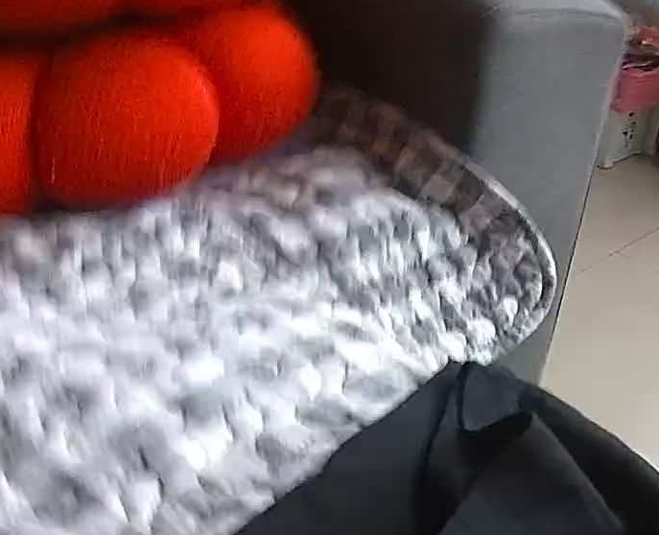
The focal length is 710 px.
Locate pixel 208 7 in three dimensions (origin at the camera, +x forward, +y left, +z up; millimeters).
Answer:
(460, 85, 179)

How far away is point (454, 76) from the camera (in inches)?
19.21

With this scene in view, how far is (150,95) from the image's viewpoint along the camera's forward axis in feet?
1.38

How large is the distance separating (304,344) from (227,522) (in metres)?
0.10

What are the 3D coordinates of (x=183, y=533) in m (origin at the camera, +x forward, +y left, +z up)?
(0.218, 0.050, -0.085)

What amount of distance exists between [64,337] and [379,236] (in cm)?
22.2

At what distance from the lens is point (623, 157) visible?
1.81 m

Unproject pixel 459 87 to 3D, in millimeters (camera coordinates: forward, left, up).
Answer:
(488, -88, 129)

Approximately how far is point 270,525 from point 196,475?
0.04 metres

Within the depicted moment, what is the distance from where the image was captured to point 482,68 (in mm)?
472

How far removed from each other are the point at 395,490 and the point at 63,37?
1.225 feet

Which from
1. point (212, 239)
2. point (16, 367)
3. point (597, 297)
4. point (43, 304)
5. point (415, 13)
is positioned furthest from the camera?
point (597, 297)

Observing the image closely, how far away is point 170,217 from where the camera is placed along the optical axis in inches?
16.25

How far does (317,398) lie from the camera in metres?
0.29

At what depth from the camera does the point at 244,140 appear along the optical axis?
0.47 metres

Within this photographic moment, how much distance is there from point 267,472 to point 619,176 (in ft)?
5.52

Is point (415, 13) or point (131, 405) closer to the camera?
point (131, 405)

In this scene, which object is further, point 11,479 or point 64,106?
point 64,106

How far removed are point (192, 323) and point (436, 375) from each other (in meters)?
0.11

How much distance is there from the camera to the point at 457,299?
476 millimetres

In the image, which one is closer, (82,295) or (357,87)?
(82,295)

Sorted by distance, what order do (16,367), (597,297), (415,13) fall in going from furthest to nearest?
1. (597,297)
2. (415,13)
3. (16,367)

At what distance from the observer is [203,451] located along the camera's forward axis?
249mm
